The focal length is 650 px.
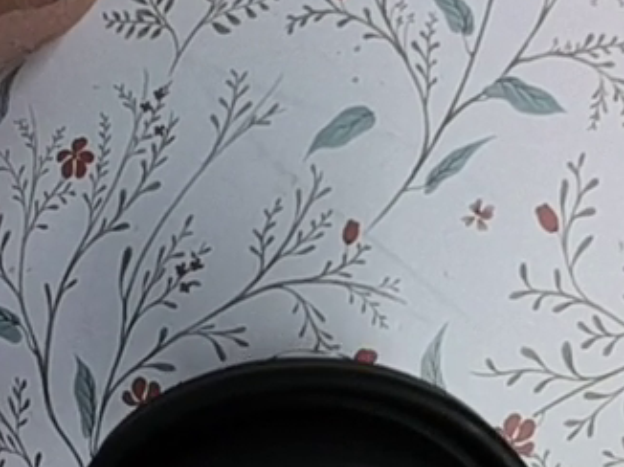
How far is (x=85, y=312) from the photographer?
0.714 ft

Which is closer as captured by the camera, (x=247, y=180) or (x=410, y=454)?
(x=410, y=454)

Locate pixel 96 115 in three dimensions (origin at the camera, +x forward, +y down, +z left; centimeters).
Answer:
(22.0, -4.2, 7.6)

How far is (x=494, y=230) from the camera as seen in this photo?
220mm

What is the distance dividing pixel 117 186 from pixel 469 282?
0.413ft

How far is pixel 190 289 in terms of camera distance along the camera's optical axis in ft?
0.717

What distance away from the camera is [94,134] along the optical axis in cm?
22.0

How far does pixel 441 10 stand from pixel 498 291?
0.334 ft

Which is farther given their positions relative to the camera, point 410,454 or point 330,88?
point 330,88

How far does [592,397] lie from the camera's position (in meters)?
0.219

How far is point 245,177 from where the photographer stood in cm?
22.0

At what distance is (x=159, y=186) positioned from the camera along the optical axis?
0.219 meters

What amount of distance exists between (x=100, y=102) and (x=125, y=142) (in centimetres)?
1.8

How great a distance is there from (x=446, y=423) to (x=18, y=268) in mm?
176

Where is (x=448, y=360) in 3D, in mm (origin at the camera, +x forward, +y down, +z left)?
(219, 44, -47)

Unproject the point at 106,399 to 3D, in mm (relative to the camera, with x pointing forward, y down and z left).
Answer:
(217, 58, 73)

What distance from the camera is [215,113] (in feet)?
0.723

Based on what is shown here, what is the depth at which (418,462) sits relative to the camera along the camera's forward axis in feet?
0.286

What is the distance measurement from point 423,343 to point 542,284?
1.87 inches

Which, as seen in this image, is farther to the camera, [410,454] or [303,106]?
[303,106]

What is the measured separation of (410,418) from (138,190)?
0.150m
